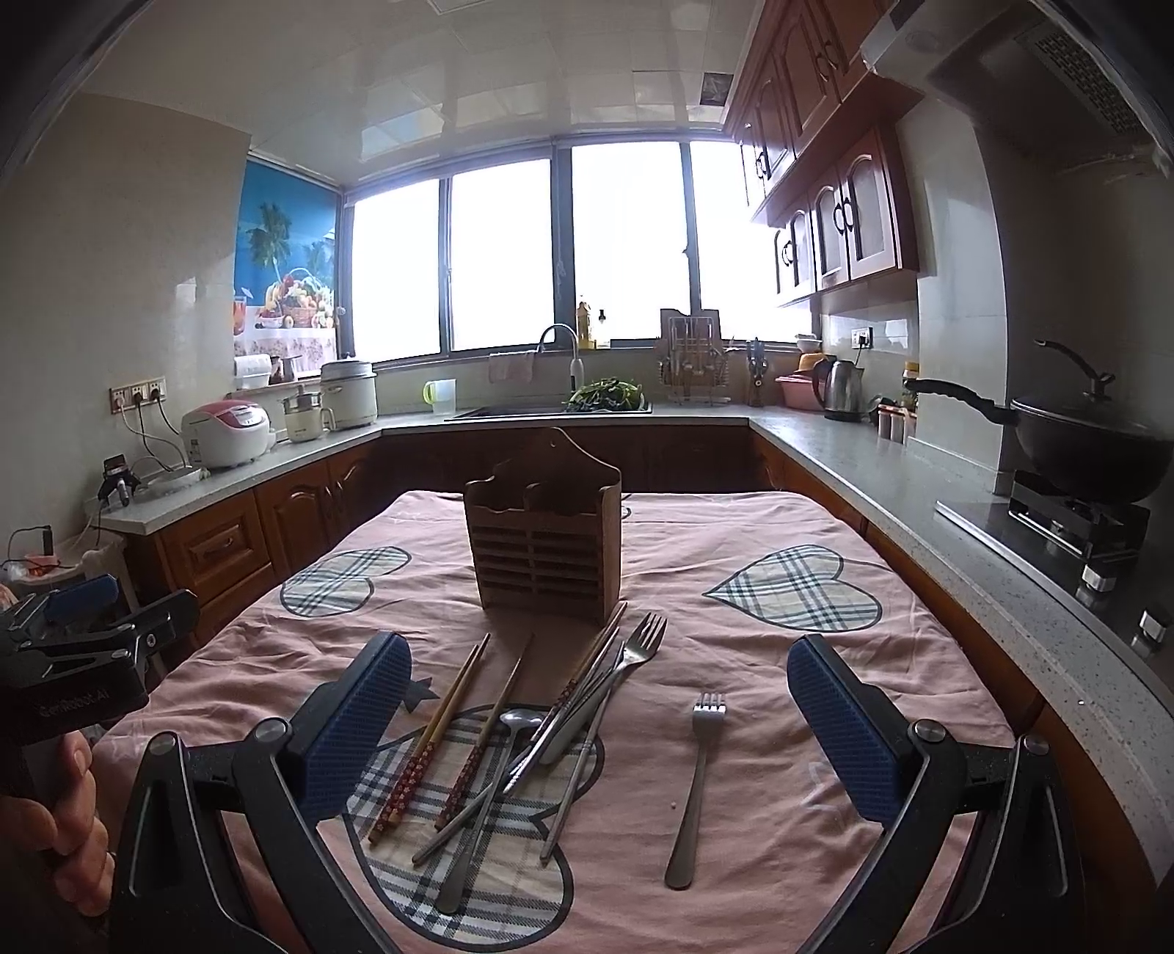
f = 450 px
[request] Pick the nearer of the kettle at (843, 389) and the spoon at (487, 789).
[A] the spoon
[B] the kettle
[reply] [A]
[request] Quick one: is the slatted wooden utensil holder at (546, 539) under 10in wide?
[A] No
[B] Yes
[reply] [B]
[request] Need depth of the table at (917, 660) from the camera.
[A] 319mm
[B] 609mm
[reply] [A]
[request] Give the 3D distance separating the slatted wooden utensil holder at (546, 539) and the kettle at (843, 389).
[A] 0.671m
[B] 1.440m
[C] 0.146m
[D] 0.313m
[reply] [B]
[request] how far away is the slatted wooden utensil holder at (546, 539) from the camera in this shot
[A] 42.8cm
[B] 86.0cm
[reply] [A]
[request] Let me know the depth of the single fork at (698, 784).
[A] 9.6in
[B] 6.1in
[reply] [A]
